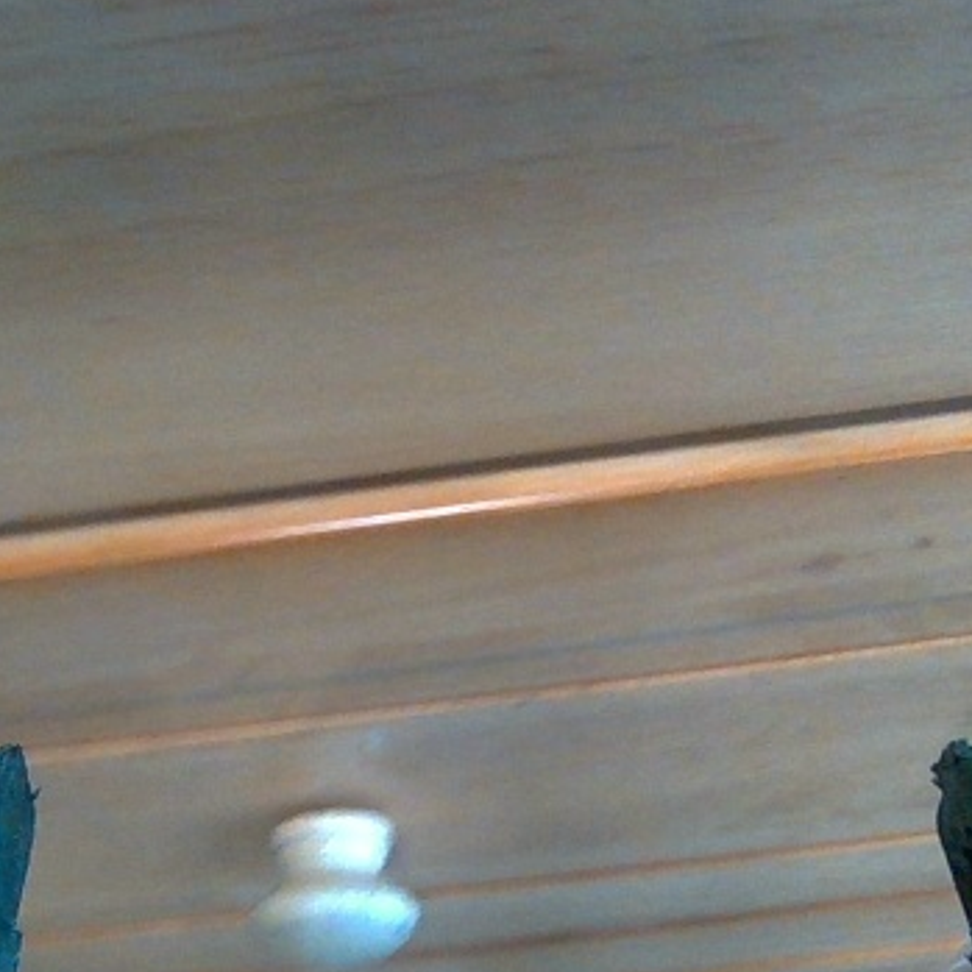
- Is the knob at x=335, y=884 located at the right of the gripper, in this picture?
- no
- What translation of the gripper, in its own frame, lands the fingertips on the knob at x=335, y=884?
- 14 mm to the left, 63 mm down and 44 mm forward
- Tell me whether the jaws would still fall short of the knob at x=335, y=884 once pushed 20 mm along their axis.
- yes
